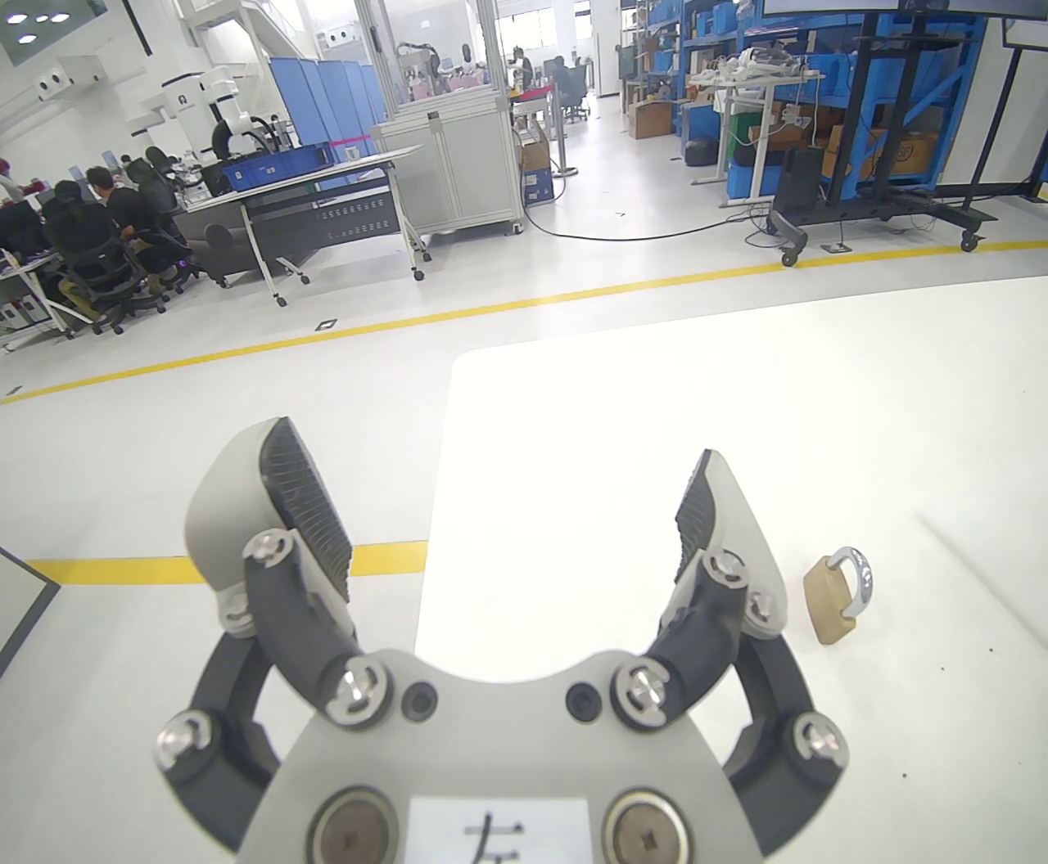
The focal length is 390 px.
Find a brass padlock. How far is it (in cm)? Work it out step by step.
Pixel: (834, 596)
Opposite edges: (828, 555), (852, 629)
Apparent span = sqrt((852 - 828)^2 + (629 - 555)^2) = 78 px
Real span: about 4.5 cm
Depth = focal length * real span / apparent span = 390 * 4.5 / 78 = 22.5 cm
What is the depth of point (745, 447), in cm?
35.1
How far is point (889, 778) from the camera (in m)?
0.18
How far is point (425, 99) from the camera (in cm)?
250.6
